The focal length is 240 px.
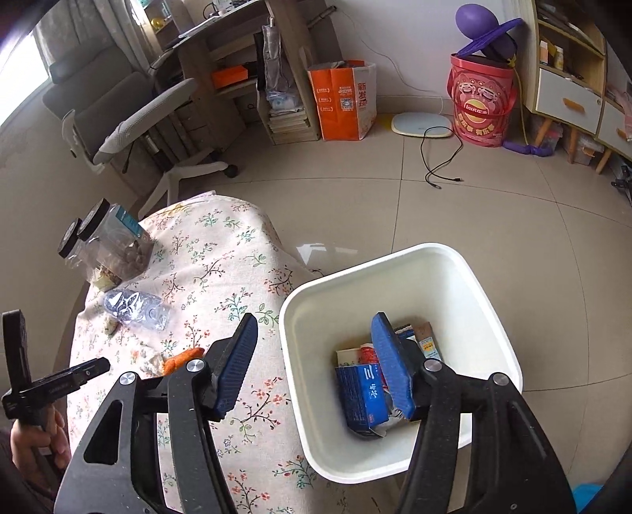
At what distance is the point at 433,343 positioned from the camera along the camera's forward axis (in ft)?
1.196

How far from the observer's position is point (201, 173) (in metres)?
0.994

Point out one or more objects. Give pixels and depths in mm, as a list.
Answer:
- white bin (454,276): 260 mm

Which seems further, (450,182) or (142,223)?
(450,182)

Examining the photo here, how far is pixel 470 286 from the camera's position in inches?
9.06

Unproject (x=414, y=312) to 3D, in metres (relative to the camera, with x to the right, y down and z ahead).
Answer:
(0.160, 0.088, 0.366)

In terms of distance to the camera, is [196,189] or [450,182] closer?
[450,182]

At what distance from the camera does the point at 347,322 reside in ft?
1.133

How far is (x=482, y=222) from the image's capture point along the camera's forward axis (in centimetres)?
56.4

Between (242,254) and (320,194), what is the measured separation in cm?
50.7

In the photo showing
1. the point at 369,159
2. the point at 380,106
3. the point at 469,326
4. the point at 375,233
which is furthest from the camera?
the point at 380,106

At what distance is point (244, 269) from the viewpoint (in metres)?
0.328

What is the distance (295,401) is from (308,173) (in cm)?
81.5

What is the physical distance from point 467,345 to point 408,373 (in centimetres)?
25.9

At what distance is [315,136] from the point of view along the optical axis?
1009mm

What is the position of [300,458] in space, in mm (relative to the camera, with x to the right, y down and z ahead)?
(-16, 197, 180)

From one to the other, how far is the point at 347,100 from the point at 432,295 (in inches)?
32.51

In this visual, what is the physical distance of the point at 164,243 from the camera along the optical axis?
1.399 feet
